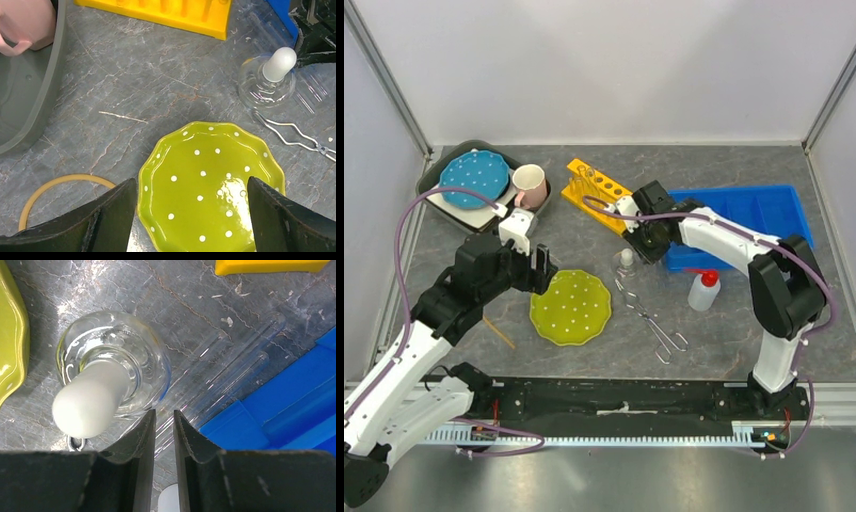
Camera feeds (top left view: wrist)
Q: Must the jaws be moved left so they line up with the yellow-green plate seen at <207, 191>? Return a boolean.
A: False
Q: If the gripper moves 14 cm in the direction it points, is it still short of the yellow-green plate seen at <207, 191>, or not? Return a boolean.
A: False
